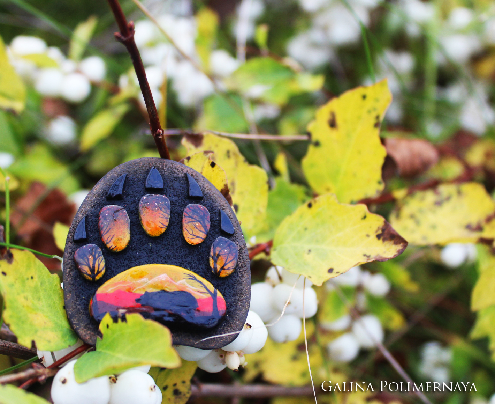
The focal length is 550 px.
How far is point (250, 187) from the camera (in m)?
0.168
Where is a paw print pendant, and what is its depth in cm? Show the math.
Pixel: (158, 254)
Endpoints: (76, 214), (248, 300)
Size in the image = √((248 − 76)² + (300 − 214)²) = 192 px
True size ≈ 5.1 cm
Distance from the camera = focal length × true size ÷ size in the image = 550 × 5.1 ÷ 192 = 14.6 cm
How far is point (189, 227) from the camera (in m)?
0.146
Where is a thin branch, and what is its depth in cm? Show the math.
Pixel: (236, 135)
Endpoints: (163, 131), (310, 139)
Size in the image = √((310 − 163)² + (139 − 131)²) = 147 px
True size ≈ 5.2 cm
Distance from the camera = focal length × true size ÷ size in the image = 550 × 5.2 ÷ 147 = 19.5 cm
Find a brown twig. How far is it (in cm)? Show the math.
Pixel: (248, 391)
Endpoints: (190, 389), (312, 391)
Size in the image = √((312 − 190)² + (391 − 389)²) = 122 px
True size ≈ 4.6 cm
Distance from the camera = focal length × true size ÷ size in the image = 550 × 4.6 ÷ 122 = 20.7 cm
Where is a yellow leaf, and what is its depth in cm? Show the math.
Pixel: (332, 239)
Endpoints: (273, 244), (399, 234)
Size in the image = √((399 − 273)² + (244 − 234)²) = 126 px
True size ≈ 3.6 cm
Distance from the camera = focal length × true size ÷ size in the image = 550 × 3.6 ÷ 126 = 15.7 cm
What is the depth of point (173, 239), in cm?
14.7
